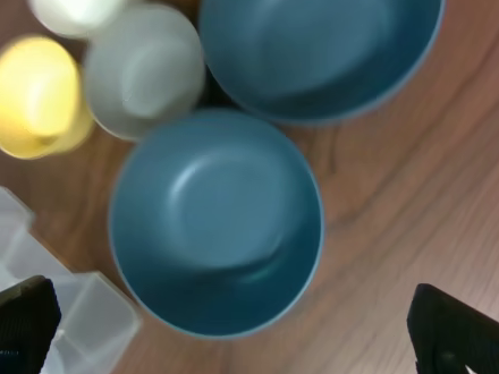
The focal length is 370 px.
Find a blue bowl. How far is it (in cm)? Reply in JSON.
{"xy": [217, 221], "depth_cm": 33.0}
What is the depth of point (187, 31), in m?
0.344
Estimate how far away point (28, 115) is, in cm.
40.0
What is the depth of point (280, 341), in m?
0.309
